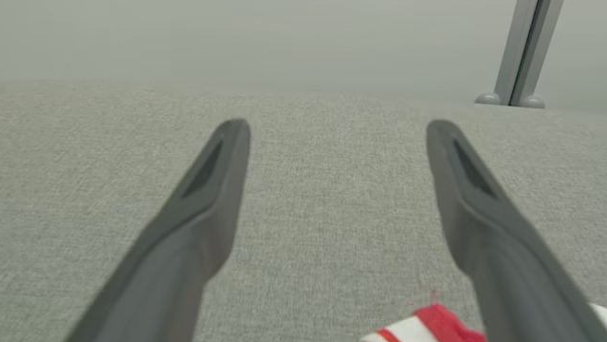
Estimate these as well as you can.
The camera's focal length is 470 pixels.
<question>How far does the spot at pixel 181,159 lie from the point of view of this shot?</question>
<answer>Roughly 0.324 metres</answer>
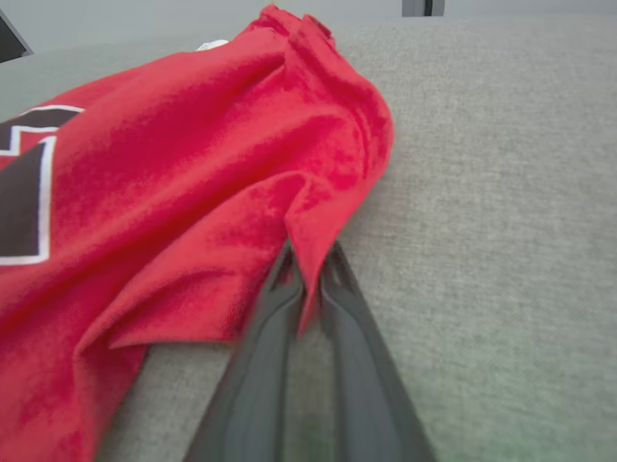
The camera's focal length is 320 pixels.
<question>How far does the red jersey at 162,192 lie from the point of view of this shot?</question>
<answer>Roughly 0.107 metres</answer>
